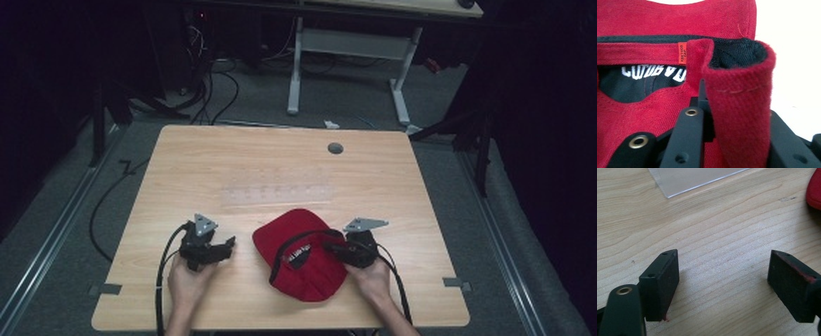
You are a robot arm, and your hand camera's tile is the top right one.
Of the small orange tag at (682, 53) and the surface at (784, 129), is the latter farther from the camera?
no

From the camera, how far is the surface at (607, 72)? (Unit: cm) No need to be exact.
14 cm

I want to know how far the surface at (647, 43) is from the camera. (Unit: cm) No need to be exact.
12 cm

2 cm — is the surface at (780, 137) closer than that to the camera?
no

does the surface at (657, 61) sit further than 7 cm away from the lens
yes

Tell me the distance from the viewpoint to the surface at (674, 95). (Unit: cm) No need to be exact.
12 cm

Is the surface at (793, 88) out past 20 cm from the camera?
no

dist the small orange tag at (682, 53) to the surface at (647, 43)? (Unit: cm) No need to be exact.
3 cm

